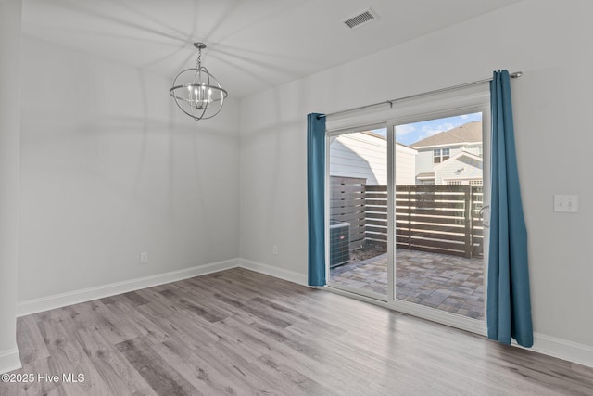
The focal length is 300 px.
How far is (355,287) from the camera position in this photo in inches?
141

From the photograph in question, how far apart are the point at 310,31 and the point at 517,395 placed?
10.6 feet

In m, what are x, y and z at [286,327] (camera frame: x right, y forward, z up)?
(-0.09, 2.74, -1.18)

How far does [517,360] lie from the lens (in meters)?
2.19

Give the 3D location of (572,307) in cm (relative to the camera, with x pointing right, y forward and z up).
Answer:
(204, 222, -81)

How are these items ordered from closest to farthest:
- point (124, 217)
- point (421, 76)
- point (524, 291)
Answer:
point (524, 291) < point (421, 76) < point (124, 217)

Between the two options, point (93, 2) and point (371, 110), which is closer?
point (93, 2)

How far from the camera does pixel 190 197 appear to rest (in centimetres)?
435

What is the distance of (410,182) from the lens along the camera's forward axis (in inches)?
124

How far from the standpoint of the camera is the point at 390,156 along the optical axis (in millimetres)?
3260

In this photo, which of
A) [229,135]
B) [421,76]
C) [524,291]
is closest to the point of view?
[524,291]

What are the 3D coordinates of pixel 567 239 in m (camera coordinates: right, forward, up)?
(2.03, 2.25, -0.31)

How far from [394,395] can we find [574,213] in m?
1.86

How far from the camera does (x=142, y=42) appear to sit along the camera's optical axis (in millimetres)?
3127

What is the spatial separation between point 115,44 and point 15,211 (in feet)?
6.65

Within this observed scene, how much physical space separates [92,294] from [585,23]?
516 cm

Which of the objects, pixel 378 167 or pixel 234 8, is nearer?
pixel 234 8

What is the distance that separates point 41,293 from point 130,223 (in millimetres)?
1086

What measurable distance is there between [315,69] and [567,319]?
11.3 ft

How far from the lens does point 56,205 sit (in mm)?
3201

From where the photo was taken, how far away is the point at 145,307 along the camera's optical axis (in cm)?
320

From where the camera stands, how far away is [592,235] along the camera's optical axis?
85.0 inches

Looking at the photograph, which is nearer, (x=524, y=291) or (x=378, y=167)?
(x=524, y=291)
